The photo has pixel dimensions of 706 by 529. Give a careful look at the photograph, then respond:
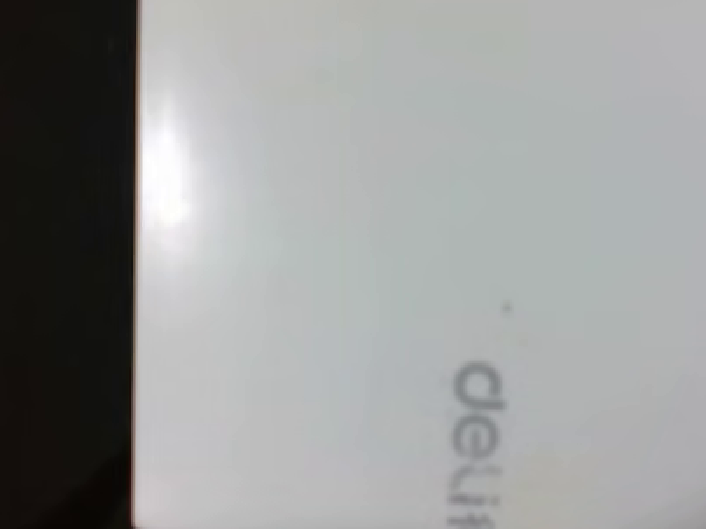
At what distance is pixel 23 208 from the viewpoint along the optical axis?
27.8 cm

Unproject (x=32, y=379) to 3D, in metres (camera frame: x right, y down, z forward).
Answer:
(-0.084, 0.030, 0.289)

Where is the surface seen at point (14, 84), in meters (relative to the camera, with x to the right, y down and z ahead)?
(-0.084, -0.045, 0.271)

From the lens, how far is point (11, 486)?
0.977 ft

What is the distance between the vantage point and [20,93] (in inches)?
10.67

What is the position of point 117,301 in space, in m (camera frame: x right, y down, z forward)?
(-0.061, 0.009, 0.281)

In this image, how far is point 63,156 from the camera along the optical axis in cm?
27.4

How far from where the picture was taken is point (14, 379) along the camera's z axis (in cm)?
29.0

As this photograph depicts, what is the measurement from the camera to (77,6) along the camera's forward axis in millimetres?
264

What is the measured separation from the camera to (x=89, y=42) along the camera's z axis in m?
0.266

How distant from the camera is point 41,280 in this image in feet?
0.926

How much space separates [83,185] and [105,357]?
4.5 cm

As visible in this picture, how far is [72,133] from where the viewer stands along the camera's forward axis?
272mm

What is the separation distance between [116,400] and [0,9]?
0.104 m

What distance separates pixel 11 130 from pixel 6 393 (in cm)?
7.0
